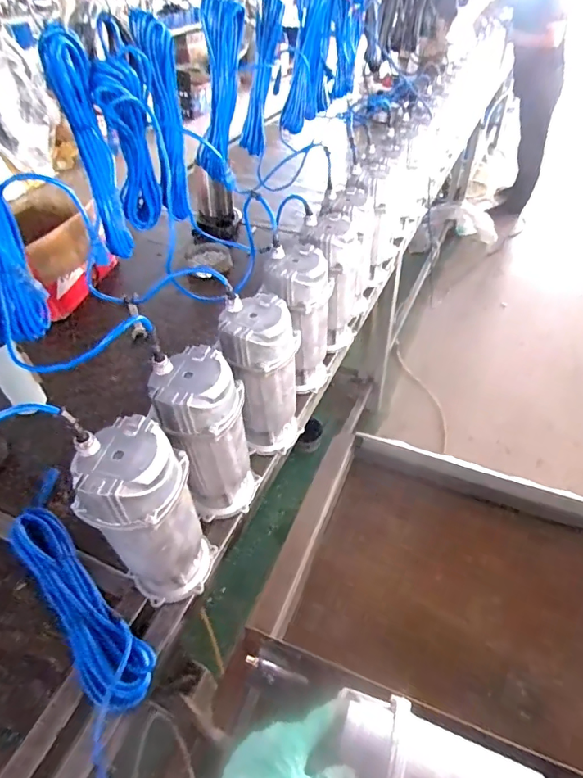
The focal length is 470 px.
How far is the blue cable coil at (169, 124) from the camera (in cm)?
93.0
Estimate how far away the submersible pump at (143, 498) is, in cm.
66.9
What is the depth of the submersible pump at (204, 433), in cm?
76.5
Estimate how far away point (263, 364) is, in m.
0.807
